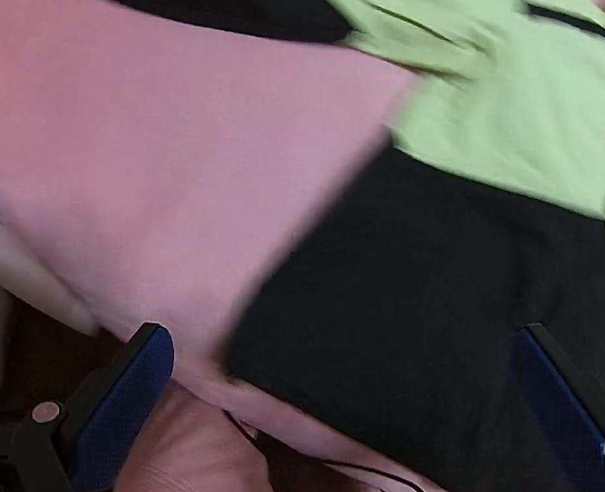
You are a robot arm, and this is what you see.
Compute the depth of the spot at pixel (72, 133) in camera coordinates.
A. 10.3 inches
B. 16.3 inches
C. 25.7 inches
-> A
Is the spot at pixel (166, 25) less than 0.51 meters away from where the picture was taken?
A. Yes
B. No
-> A
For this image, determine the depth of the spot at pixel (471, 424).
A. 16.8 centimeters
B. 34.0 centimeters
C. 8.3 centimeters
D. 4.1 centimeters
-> B
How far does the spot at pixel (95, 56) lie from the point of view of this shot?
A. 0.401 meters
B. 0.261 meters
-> B
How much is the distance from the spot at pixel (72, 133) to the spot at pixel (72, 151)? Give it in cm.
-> 1.3 centimeters.
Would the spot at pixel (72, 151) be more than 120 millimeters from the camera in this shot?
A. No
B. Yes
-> B
